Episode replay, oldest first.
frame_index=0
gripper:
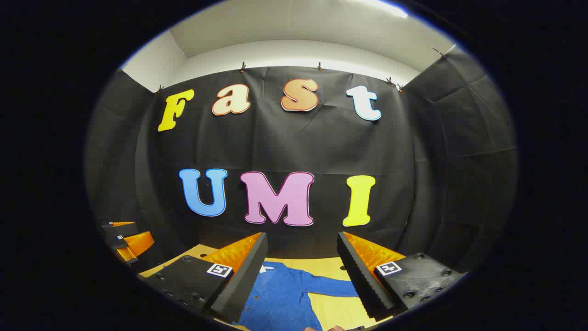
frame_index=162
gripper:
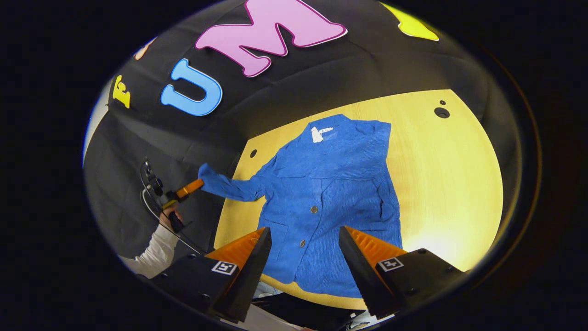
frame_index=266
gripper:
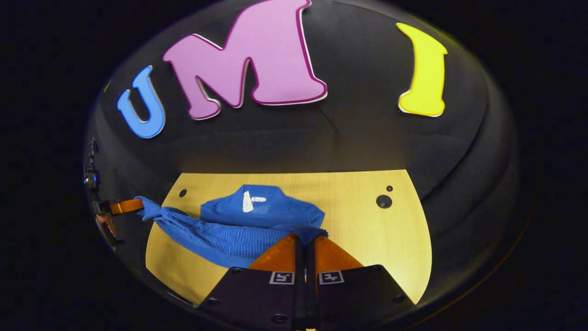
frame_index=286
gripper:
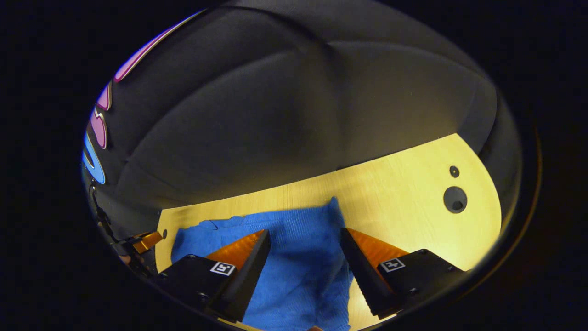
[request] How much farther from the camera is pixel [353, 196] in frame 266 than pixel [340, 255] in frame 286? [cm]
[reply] 28.2cm.
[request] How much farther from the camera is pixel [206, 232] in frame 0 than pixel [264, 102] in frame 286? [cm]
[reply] 62.2cm.
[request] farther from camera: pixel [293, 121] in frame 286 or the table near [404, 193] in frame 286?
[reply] The table near [404, 193] in frame 286.
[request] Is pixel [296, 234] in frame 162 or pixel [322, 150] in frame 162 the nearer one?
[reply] Pixel [296, 234] in frame 162.
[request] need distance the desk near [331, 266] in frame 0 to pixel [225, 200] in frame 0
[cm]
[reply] 73.1cm.
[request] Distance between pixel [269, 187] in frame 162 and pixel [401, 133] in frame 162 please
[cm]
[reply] 50.2cm.
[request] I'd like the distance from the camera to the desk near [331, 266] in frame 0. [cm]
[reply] 63.7cm.
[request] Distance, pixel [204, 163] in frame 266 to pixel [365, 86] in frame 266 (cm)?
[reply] 63.2cm.
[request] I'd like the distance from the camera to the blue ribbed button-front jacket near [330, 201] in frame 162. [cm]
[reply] 36.3cm.
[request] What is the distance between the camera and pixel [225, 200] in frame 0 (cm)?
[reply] 72.4cm.
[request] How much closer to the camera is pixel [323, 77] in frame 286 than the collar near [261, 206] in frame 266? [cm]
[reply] 36.7cm.
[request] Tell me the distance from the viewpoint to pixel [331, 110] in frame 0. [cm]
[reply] 69.4cm.
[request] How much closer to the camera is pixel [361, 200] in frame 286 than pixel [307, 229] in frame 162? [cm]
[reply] 12.9cm.
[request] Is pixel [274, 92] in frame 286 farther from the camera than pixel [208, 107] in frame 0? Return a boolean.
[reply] False
